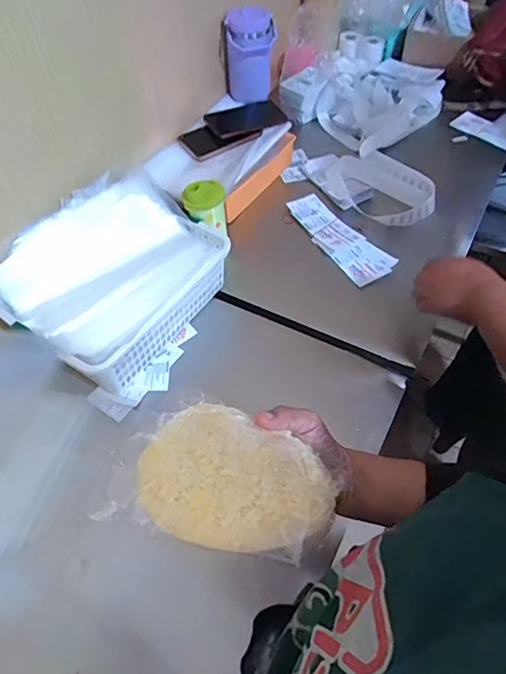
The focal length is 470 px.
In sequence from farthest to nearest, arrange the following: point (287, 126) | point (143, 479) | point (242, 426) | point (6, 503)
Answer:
1. point (287, 126)
2. point (6, 503)
3. point (242, 426)
4. point (143, 479)

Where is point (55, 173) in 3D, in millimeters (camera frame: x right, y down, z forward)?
(-305, -252, 725)

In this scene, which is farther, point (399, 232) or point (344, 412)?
point (399, 232)

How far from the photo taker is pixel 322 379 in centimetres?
71.6

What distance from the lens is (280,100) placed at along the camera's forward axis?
1.138 meters

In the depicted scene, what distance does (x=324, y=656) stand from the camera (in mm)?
251

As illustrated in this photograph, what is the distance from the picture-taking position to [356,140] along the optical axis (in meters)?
1.056

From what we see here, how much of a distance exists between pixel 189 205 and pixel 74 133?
0.689ft

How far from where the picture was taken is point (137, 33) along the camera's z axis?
79.9cm

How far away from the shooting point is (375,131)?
104.5 centimetres

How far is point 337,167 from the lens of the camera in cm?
94.6

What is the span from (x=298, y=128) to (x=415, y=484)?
3.182ft

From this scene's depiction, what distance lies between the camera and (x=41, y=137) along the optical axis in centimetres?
68.4

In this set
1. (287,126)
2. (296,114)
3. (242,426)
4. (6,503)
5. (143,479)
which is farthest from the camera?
(296,114)

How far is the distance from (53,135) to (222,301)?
359 mm

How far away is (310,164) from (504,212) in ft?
1.743

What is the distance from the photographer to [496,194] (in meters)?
1.141

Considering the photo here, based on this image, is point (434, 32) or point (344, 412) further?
point (434, 32)

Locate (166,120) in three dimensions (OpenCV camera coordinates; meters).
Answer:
(-0.171, -0.431, 0.935)

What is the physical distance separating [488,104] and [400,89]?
210 mm

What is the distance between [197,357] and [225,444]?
1.312 ft

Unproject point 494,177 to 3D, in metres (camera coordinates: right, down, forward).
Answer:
(0.564, -0.373, 1.095)

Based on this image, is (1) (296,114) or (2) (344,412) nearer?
(2) (344,412)
